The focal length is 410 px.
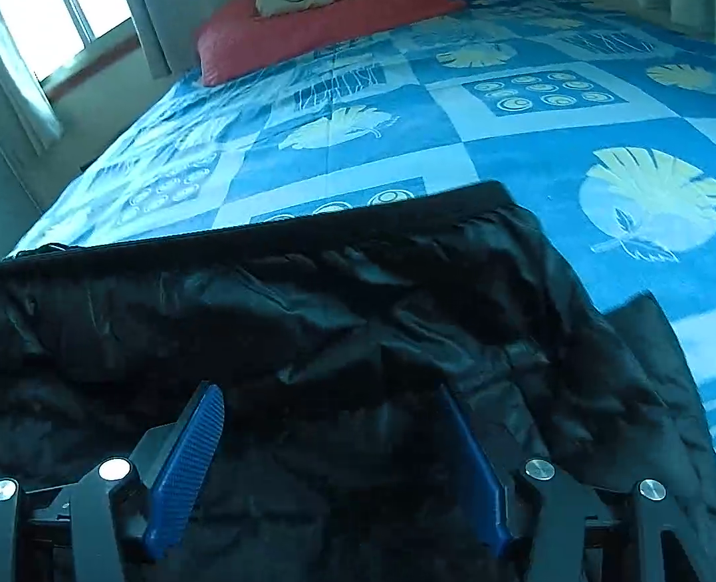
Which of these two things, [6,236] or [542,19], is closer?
[542,19]

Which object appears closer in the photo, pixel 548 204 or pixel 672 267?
pixel 672 267

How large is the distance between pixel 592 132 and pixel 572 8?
821 millimetres

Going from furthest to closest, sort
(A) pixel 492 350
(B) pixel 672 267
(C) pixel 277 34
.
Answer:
(C) pixel 277 34
(B) pixel 672 267
(A) pixel 492 350

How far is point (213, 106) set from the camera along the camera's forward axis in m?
0.803

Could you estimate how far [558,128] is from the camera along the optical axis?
32.6cm

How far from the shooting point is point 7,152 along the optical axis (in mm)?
1585

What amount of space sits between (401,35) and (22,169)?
219.3 centimetres

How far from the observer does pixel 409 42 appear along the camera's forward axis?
72.8 cm

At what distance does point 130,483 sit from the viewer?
6.2 cm

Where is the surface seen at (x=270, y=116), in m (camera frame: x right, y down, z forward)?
(-0.133, -0.273, 0.590)

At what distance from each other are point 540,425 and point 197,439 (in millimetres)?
123

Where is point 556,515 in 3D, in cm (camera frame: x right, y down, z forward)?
(3.5, 3.9, 5.8)

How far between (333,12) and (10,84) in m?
1.622

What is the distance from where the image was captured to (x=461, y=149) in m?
0.339

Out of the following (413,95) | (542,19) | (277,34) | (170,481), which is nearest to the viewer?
(170,481)

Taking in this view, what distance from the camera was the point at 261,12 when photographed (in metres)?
0.999

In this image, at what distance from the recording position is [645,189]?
24.0 cm

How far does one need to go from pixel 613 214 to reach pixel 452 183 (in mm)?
127

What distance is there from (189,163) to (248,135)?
9.8cm

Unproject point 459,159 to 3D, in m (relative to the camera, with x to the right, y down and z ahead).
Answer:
(0.087, -0.111, 0.330)

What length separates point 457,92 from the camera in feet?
1.460

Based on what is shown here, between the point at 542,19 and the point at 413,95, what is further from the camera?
the point at 542,19
